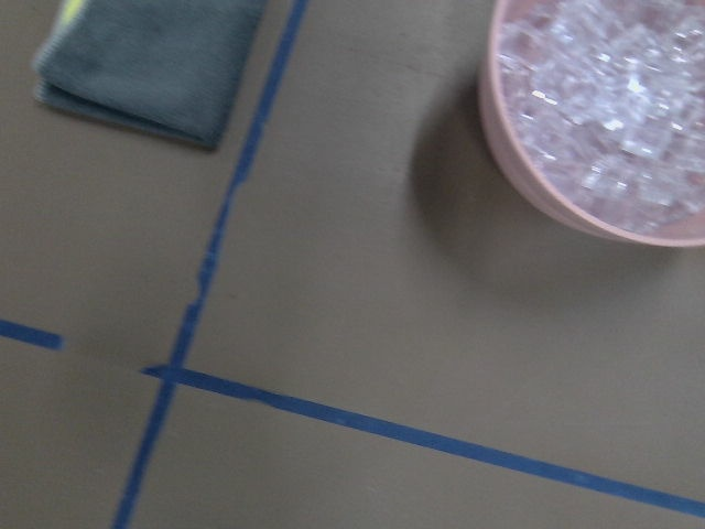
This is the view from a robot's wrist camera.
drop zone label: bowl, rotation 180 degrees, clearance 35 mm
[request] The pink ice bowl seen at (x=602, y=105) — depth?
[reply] 32.9 cm
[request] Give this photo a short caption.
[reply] Tabletop with container and folded cloth
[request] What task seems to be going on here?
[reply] It's not clear, but it may be handling the clear pieces in the bowl or the folded cloth.
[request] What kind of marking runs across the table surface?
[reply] Blue lines cross the surface, with a small gap in one of them.
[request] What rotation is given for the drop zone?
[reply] The rotation given is 180 degrees.
